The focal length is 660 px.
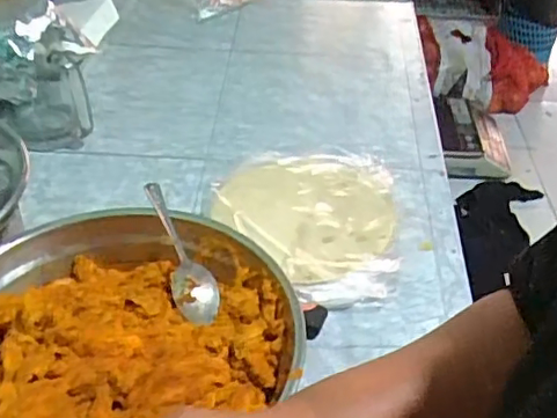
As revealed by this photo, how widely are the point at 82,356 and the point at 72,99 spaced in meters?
0.45

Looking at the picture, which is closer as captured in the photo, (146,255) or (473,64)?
(146,255)

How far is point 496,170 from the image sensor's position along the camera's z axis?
1.99m

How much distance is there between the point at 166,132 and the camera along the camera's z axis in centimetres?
85.5

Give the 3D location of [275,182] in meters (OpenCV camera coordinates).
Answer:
(-0.003, -0.030, 0.747)

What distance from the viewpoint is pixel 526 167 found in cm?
201.6

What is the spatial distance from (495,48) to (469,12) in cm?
15.3

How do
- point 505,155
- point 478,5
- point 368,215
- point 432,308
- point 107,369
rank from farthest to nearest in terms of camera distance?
point 478,5
point 505,155
point 368,215
point 432,308
point 107,369

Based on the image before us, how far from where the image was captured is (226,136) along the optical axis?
83.5 cm

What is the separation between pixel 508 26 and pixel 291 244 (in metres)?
1.93

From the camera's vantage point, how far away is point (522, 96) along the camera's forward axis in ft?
7.35

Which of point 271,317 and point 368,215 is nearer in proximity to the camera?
point 271,317

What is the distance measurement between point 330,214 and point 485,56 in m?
1.73

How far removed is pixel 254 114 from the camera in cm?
86.7

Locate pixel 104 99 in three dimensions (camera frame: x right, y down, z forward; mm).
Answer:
(-232, -147, 907)

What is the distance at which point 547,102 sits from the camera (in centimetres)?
221.9

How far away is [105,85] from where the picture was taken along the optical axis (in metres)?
0.93

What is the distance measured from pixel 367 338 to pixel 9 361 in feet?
0.98

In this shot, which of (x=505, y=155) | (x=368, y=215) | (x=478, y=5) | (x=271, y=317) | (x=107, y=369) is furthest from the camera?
(x=478, y=5)

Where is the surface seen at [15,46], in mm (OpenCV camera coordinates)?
(-277, -171, 722)

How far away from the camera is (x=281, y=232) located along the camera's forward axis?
2.242 feet

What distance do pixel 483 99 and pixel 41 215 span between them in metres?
1.75

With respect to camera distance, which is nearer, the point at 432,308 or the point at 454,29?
the point at 432,308
